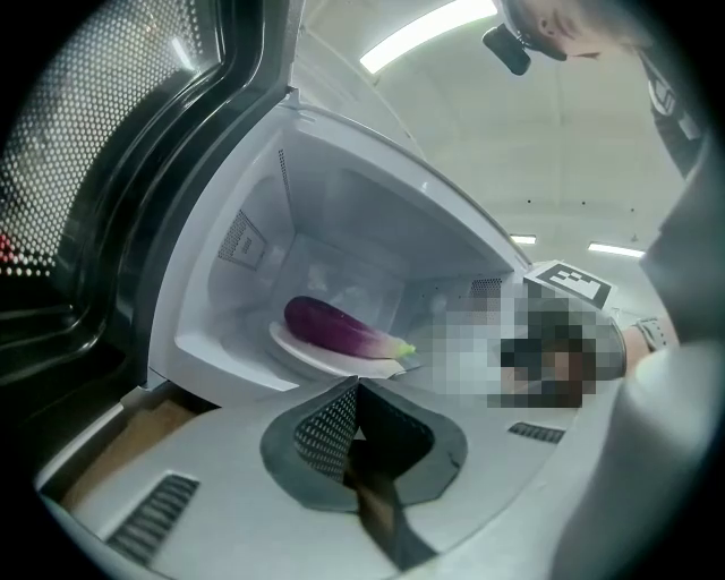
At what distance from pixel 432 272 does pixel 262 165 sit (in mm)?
279

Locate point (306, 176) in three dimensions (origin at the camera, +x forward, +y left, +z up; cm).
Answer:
(14.7, 5.7, 11.5)

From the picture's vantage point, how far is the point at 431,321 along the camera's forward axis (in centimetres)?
27.4

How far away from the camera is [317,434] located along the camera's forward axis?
0.206 feet

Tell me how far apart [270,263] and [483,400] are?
383mm

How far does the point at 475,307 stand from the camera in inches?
8.10

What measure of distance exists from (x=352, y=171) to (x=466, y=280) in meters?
0.213

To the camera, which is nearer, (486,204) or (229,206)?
(229,206)

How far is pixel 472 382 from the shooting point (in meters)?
0.167

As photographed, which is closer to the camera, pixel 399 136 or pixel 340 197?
pixel 340 197

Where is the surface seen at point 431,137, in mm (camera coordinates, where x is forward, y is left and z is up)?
(2072, -1074, 2439)

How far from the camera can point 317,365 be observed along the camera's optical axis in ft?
0.462

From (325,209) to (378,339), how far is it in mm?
176

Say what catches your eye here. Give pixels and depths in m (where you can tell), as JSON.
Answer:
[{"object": "white plate", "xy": [304, 355]}, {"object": "purple eggplant", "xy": [334, 327], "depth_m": 0.158}]

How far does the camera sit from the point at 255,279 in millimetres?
261

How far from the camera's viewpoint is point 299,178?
153mm

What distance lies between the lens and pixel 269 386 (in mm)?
93

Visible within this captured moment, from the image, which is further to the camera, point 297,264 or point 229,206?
point 297,264
